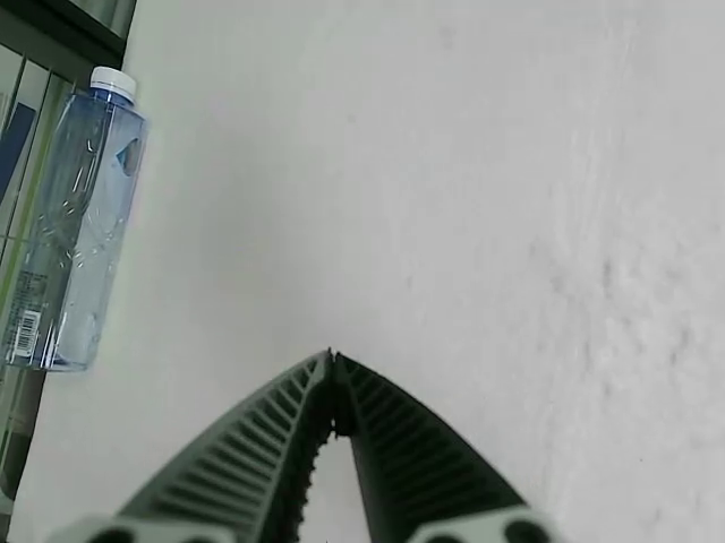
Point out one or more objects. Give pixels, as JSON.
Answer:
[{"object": "clear plastic water bottle", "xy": [74, 225]}]

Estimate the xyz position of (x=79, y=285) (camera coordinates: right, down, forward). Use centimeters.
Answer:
(-21.6, 1.1, 39.2)

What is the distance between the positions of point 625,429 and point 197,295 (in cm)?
29.5

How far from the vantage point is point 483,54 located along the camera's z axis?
1.109 feet

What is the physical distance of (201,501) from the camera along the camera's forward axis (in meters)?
0.083

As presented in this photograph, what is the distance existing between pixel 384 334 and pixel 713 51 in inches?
10.01

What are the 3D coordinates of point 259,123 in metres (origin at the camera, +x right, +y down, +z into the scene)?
(-0.079, -0.112, 0.389)

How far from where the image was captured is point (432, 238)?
13.02 inches

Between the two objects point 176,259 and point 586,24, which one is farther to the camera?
point 176,259

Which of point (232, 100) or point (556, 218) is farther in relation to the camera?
point (232, 100)

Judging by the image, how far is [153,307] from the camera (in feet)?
1.305

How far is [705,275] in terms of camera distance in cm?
27.8

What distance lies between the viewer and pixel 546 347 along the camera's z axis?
29.9cm

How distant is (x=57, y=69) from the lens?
423mm

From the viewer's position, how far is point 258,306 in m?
0.366

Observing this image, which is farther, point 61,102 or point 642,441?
point 61,102

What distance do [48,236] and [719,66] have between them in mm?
451

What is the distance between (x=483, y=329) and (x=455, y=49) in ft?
0.618
